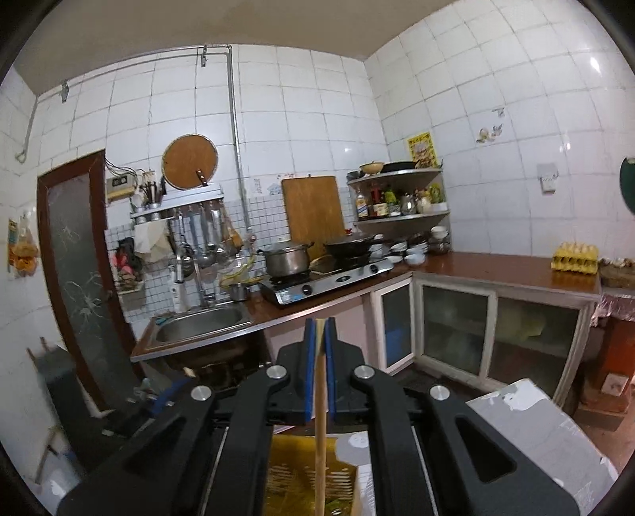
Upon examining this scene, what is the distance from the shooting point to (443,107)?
139.7cm

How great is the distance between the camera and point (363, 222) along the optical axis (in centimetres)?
181.7

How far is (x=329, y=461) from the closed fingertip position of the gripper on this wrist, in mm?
200

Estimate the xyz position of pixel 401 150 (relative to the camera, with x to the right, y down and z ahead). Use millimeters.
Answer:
(726, -965, 1898)

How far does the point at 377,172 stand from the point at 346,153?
13.87 inches

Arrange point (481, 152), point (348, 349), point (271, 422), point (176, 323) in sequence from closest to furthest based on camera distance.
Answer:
point (271, 422) < point (348, 349) < point (176, 323) < point (481, 152)

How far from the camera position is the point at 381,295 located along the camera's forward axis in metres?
1.302

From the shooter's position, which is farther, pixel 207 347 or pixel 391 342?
pixel 391 342

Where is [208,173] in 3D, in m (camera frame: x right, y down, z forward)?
(-0.682, -0.546, 1.353)

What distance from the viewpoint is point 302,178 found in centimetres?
164.6

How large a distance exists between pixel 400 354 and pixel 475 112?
5.660ft

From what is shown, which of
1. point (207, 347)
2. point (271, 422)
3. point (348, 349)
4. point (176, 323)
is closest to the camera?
point (271, 422)

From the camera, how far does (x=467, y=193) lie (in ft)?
4.805

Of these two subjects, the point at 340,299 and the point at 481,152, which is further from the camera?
the point at 481,152

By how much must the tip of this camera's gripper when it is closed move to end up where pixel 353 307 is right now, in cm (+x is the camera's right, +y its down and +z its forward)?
(18.6, 21.4, 115.2)

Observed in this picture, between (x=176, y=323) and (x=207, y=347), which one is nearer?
(x=207, y=347)

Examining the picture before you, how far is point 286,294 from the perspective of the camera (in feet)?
3.660

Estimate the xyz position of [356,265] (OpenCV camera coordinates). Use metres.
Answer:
(0.219, 0.026, 1.391)

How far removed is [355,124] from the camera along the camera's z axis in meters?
1.854

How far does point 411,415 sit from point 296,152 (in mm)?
1783

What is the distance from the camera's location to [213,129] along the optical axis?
1.348 m

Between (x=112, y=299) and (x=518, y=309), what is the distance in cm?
224.7

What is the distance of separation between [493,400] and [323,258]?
4.523 ft

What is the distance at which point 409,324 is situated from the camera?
56.60 inches

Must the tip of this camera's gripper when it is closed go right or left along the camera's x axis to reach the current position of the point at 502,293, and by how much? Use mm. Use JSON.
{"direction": "right", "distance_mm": 840}

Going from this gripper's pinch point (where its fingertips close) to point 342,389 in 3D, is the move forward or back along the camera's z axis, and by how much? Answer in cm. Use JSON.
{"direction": "back", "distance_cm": 5.5}

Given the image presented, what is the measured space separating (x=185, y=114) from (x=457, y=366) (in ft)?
7.785
